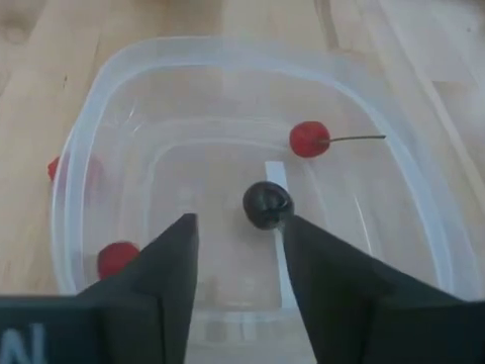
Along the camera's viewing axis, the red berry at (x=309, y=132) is 20 centimetres out.
